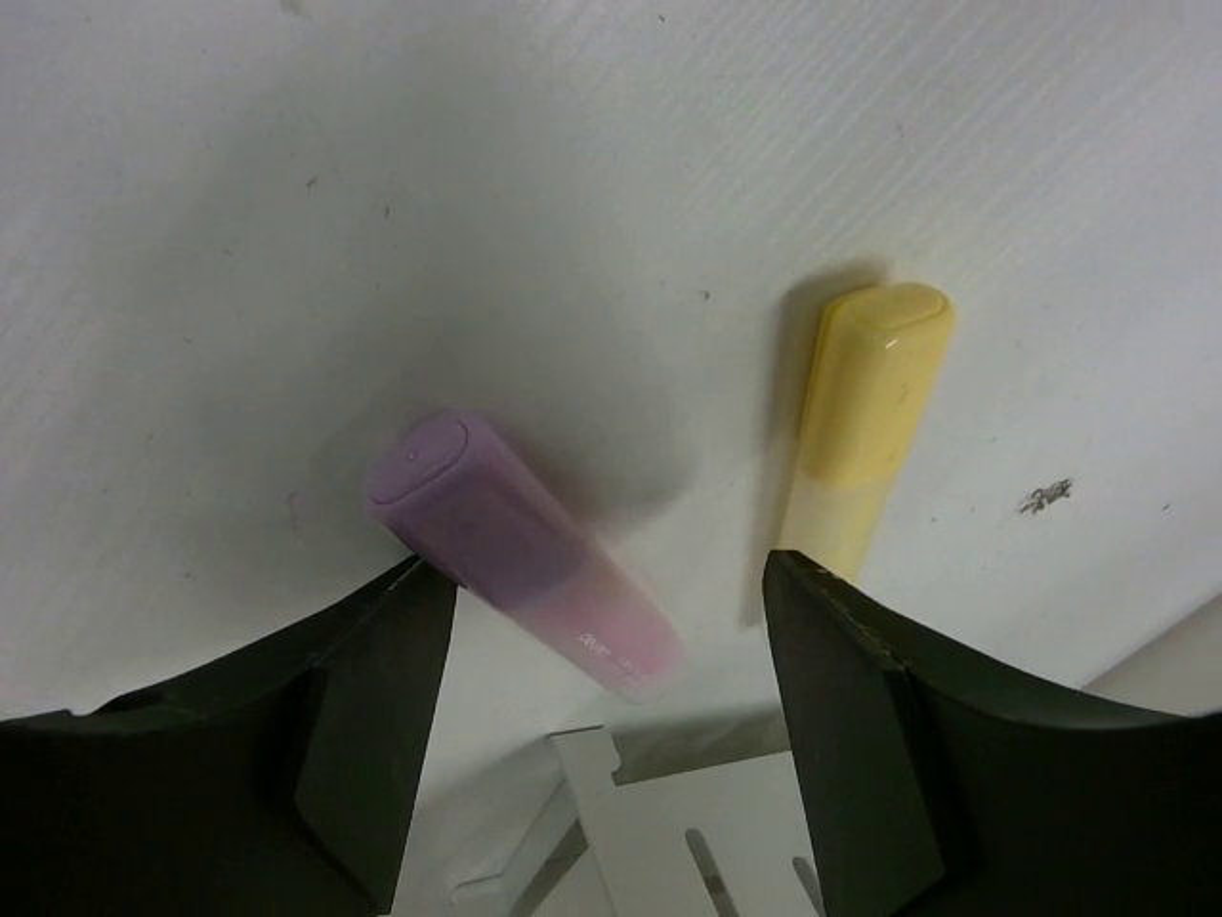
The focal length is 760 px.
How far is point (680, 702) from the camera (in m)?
0.235
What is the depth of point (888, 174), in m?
0.127
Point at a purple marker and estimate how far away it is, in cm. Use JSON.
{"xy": [526, 556], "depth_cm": 13.3}
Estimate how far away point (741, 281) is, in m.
0.130
